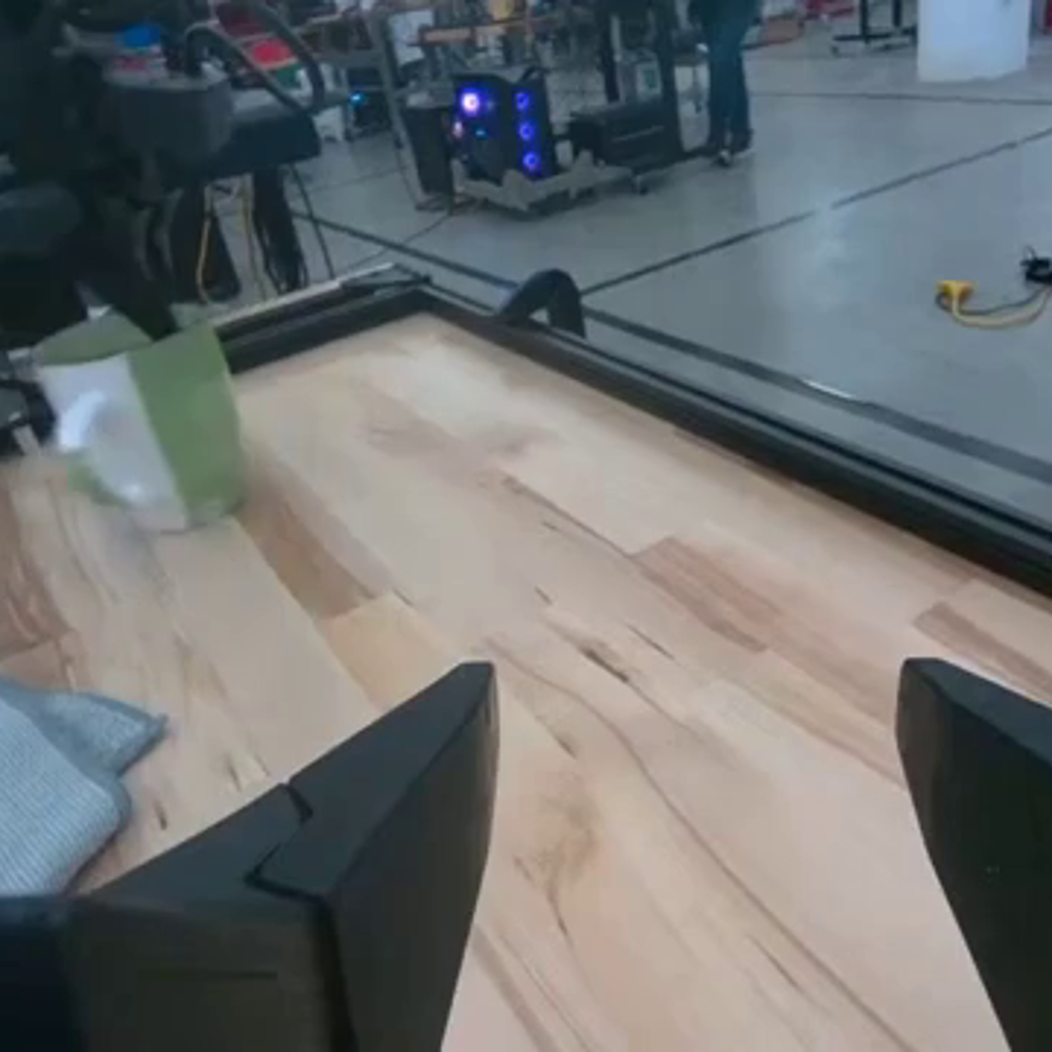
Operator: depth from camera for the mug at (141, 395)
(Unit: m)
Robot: From where the picture was taken, the mug at (141, 395) is about 0.473 metres away.
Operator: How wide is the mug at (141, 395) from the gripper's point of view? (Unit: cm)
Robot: The mug at (141, 395) measures 9.4 centimetres across.
